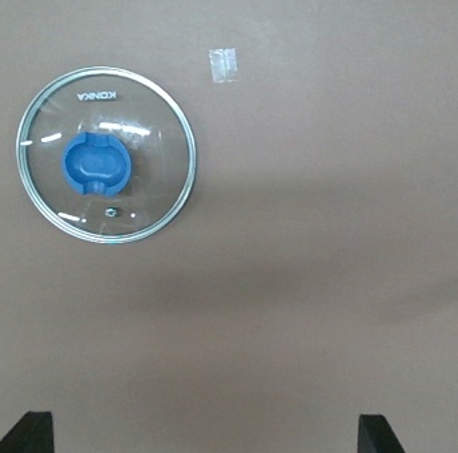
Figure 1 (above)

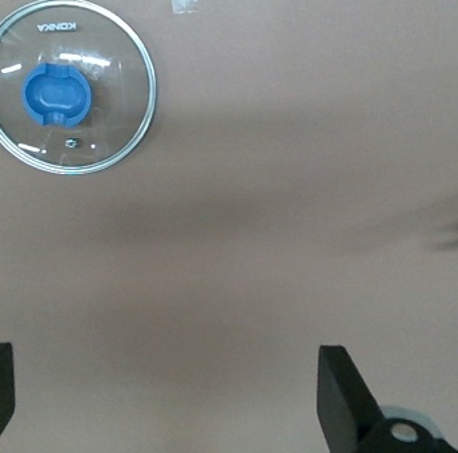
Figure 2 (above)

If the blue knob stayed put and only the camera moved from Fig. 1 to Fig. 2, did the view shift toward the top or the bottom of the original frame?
The bottom

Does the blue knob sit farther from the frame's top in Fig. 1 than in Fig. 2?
Yes

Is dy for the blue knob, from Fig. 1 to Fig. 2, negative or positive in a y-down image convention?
Negative

